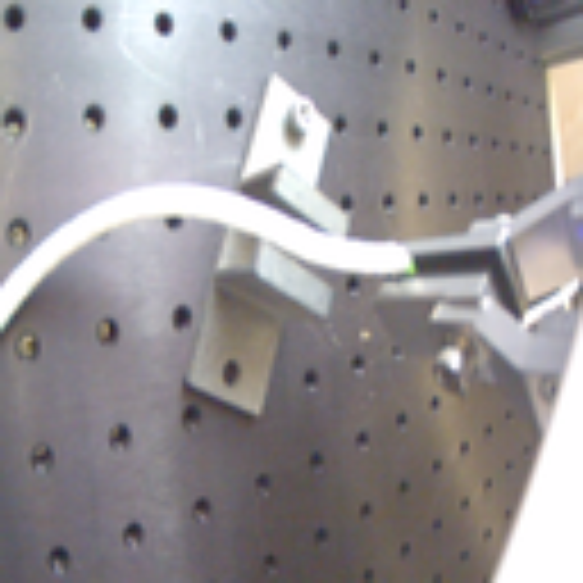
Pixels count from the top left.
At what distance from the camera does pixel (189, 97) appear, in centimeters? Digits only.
15.4
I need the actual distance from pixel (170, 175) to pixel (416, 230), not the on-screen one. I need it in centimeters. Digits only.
12.1
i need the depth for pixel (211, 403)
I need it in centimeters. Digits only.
16.0
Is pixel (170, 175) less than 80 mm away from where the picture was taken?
No
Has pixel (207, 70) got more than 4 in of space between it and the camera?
Yes
